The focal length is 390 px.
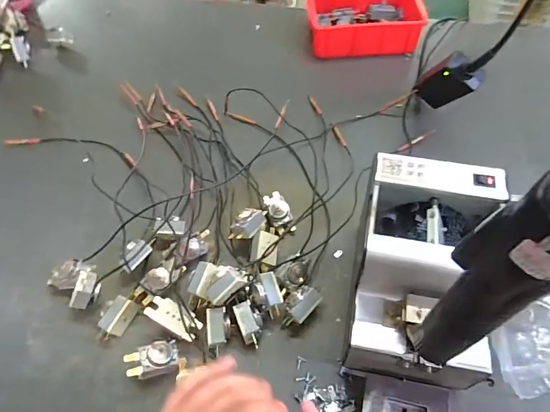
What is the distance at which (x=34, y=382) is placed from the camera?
1.386 feet

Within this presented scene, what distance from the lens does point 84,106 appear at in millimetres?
693

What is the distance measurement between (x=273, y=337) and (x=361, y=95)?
19.67 inches

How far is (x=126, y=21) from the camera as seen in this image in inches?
31.75

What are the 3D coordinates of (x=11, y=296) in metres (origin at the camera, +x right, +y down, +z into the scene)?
(-0.311, 0.108, 0.477)

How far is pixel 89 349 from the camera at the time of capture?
433 millimetres

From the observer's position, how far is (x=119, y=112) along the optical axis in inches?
27.48

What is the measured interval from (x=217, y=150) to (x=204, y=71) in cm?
29.2

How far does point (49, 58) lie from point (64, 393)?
1.976ft

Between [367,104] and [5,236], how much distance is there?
61.1 cm

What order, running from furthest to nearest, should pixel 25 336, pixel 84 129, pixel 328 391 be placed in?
1. pixel 84 129
2. pixel 25 336
3. pixel 328 391

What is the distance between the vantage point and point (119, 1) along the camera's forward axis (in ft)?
2.689

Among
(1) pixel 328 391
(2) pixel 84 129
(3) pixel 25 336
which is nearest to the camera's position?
(1) pixel 328 391

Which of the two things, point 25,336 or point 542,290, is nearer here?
point 542,290

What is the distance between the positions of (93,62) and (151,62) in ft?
0.340

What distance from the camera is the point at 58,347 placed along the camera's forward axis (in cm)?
43.7

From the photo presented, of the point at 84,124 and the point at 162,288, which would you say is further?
the point at 84,124

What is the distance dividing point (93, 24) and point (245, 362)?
27.69 inches

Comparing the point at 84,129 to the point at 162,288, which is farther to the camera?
the point at 84,129

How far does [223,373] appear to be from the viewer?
0.297 m

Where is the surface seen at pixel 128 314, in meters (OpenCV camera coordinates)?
(-0.161, 0.121, 0.437)

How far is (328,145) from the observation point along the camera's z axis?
23.05 inches

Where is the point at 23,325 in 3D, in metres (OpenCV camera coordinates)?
(-0.283, 0.135, 0.451)
